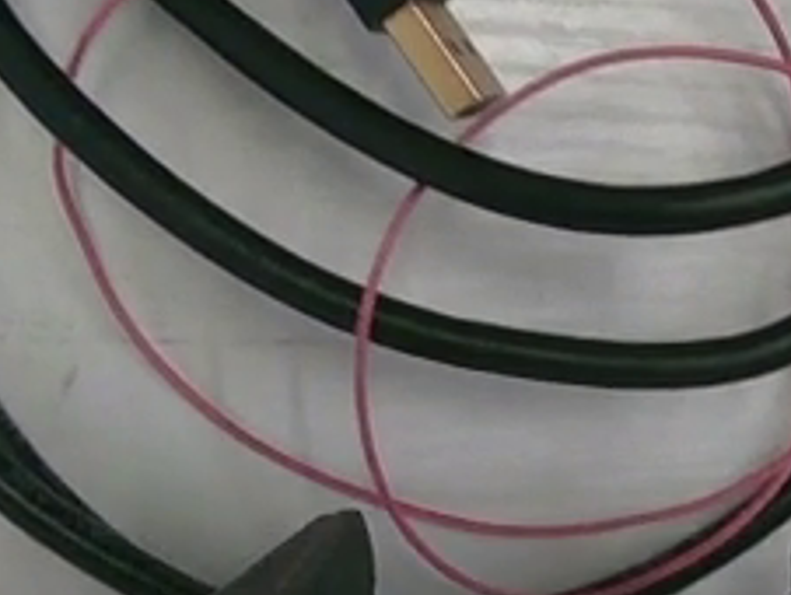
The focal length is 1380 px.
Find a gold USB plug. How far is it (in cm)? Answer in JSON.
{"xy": [446, 57], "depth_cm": 14.1}
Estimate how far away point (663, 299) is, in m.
0.175
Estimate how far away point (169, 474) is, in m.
0.171
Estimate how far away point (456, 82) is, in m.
0.142
